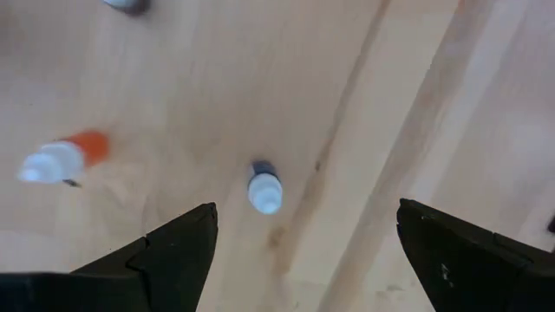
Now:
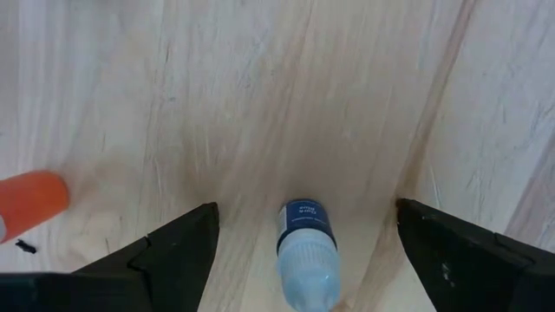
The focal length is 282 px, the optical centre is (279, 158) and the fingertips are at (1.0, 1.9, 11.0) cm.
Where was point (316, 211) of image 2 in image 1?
[270, 167]
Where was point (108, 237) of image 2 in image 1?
[134, 181]
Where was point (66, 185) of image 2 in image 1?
[108, 141]
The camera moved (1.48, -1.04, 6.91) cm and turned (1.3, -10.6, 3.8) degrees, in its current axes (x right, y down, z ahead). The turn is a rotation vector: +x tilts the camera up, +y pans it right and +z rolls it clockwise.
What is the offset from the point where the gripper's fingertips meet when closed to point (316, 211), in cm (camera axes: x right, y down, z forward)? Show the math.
Match in image 1: (270, 167)
Lens distortion: small
Corrected for the turn = (270, 167) rotated by (-1.3, 10.6, -3.8) degrees = (323, 172)
Disparity in y = 172 - 211 = -39 px
Pixels from centre = 172 - 158 = 14 px
Depth = (focal length * move down - pixels from centre * move ahead) / disparity = (282 * (-1.04) - 14 * 6.91) / (-39) = (-293.28 - 96.74) / (-39) = -390.02 / (-39) = 10.0 cm
Right of the camera = (x - centre x) * depth / focal length = (316 - 279) * 10.0 / 282 = 1.3 cm
Down from the camera = (y - centre y) * depth / focal length = (211 - 158) * 10.0 / 282 = 1.9 cm
From the fingertips = (right, down, depth) - fingertips = (1.3, 1.9, 10.0) - (1.0, 1.9, 11.0) = (0.3, 0.0, -1.0) cm
Between the fingers? yes
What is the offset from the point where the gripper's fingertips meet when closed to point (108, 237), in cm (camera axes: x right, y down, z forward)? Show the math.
Match in image 1: (134, 181)
Lens distortion: small
Corrected for the turn = (134, 181) rotated by (-1.3, 10.6, -3.8) degrees = (196, 193)
Disparity in x = 196 - 108 = 88 px
Pixels from centre = 196 - 279 = -83 px
Depth = (focal length * move right - pixels from centre * move ahead) / disparity = (282 * 1.48 - (-83) * 6.91) / 88 = (417.36 - (-573.53)) / 88 = 990.89 / 88 = 11.3 cm
Right of the camera = (x - centre x) * depth / focal length = (108 - 279) * 11.3 / 282 = -6.9 cm
Down from the camera = (y - centre y) * depth / focal length = (237 - 158) * 11.3 / 282 = 3.2 cm
From the fingertips = (right, down, depth) - fingertips = (-6.9, 3.2, 11.3) - (1.0, 1.9, 11.0) = (-7.9, 1.3, 0.3) cm
Between the fingers? no
